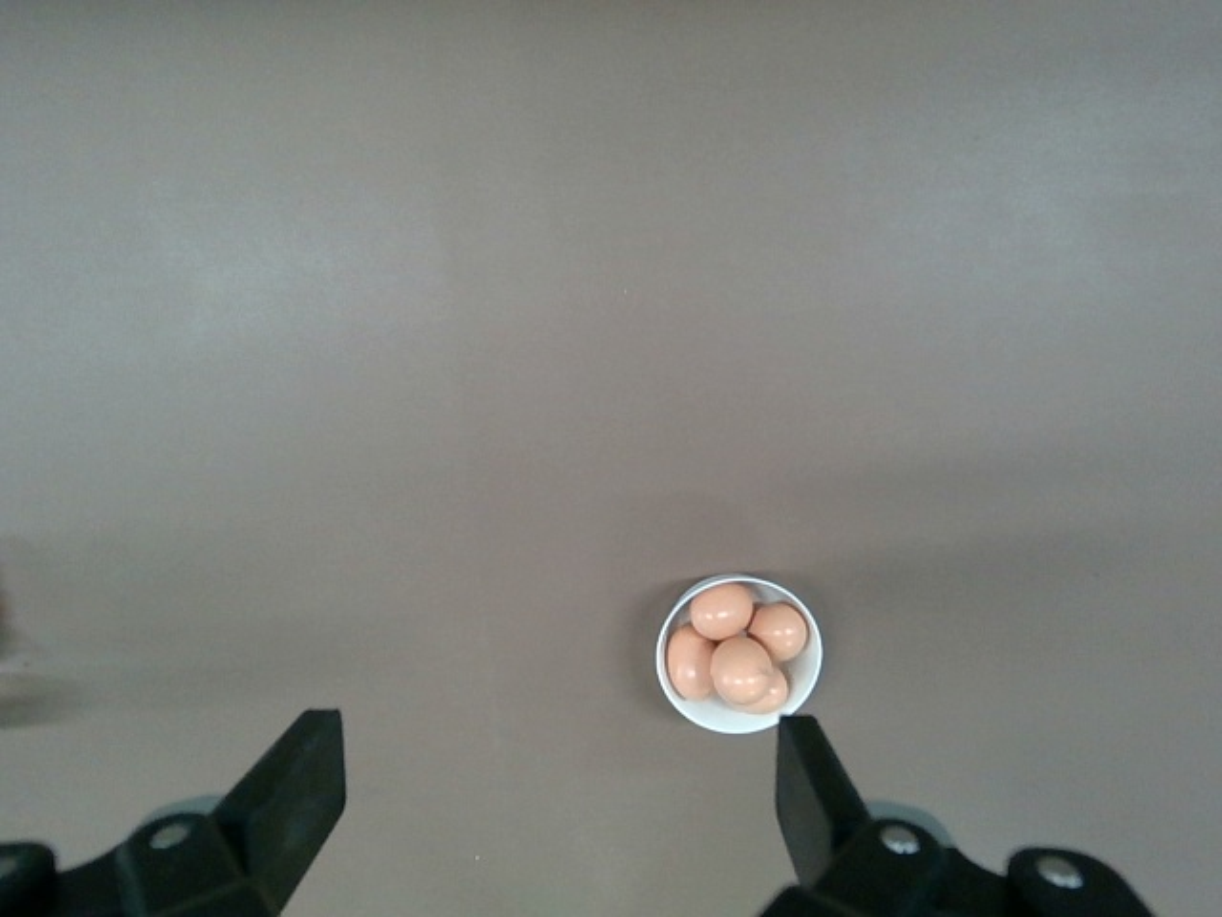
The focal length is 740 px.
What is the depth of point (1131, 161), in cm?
50.7
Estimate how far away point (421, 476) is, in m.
0.550
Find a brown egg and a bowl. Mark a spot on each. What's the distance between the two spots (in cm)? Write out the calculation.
Brown egg: at (722, 610), depth: about 51.9 cm
Bowl: at (715, 715), depth: about 53.8 cm
Gap across the image: about 8.1 cm
Depth gap = 53.8 - 51.9 = 1.9 cm
Distance = sqrt(gap across the image^2 + depth gap^2) = sqrt(8.1^2 + 1.9^2) = 8.3 cm
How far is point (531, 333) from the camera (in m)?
0.531
